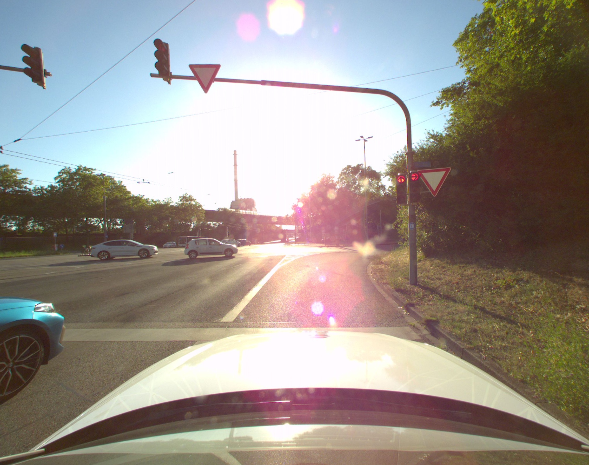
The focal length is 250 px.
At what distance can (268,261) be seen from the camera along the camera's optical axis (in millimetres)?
15796

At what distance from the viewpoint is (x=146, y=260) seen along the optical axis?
1947 centimetres

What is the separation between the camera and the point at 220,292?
708cm

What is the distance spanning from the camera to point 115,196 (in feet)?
195

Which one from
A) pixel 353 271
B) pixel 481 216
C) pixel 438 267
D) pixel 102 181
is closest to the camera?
pixel 481 216

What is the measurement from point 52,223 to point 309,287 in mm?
69499

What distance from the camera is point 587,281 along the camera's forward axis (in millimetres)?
4214

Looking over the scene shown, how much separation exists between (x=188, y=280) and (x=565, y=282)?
33.1ft

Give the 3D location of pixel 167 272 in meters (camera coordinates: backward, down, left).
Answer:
(-11.76, 1.80, 5.79)

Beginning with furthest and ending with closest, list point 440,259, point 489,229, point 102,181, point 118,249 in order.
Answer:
point 102,181
point 118,249
point 440,259
point 489,229

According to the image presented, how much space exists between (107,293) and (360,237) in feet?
225

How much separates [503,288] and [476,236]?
3.51 metres

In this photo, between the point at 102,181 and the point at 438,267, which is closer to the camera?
the point at 438,267

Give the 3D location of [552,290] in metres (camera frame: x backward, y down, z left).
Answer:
(-4.39, 1.04, -4.71)

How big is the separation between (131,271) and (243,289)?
8.11 m

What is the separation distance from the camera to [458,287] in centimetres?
598

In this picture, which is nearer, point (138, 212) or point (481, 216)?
point (481, 216)

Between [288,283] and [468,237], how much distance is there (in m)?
6.62

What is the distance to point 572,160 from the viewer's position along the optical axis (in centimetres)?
626

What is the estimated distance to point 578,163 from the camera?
231 inches

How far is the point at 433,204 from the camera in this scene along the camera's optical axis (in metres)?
9.63

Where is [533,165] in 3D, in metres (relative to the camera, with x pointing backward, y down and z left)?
(-6.79, -1.86, -6.70)

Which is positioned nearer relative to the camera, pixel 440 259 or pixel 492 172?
pixel 492 172
